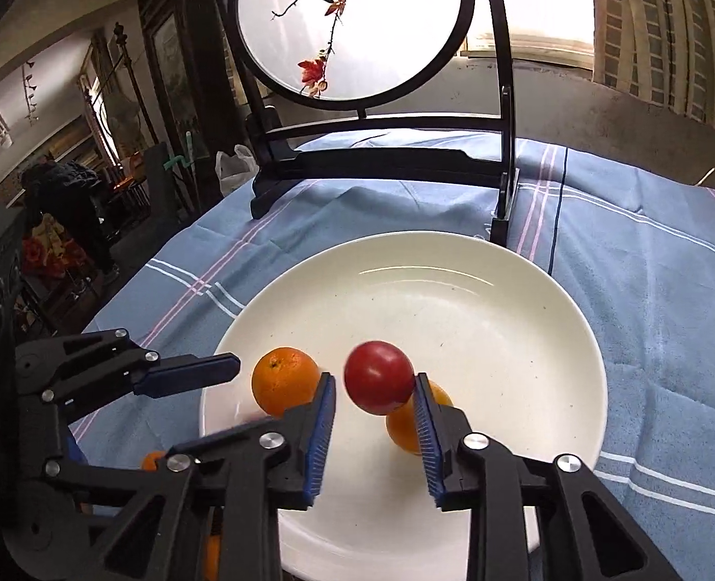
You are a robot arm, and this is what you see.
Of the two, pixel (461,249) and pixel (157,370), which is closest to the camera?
pixel (157,370)
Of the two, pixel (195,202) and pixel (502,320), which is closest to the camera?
pixel (502,320)
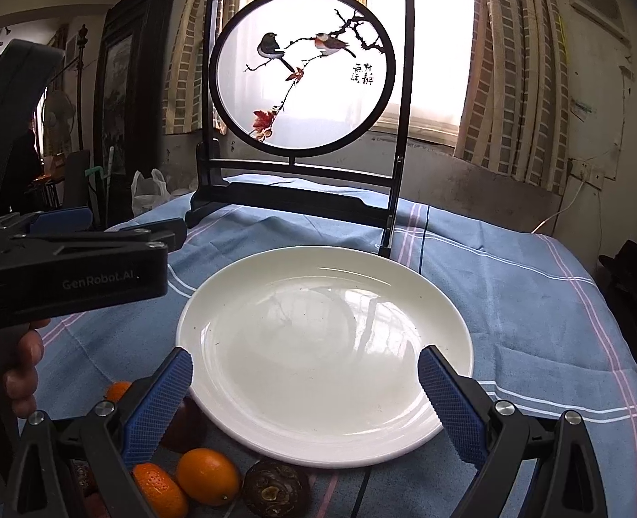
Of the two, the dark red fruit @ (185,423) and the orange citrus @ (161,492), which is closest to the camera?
the orange citrus
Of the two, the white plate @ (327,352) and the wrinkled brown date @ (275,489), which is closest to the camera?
the wrinkled brown date
